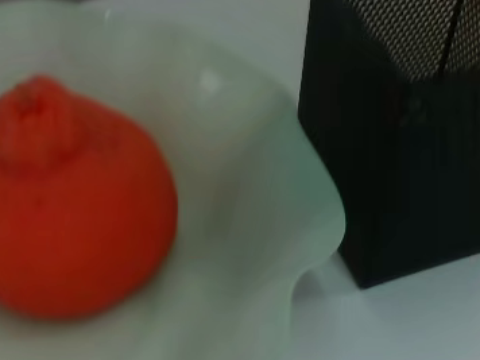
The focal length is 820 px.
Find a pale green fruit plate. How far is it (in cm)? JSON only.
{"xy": [268, 268], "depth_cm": 28.4}
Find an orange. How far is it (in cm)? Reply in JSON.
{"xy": [62, 202], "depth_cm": 26.7}
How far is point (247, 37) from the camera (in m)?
0.43
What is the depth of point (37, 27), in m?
0.34
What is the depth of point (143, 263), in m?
0.29
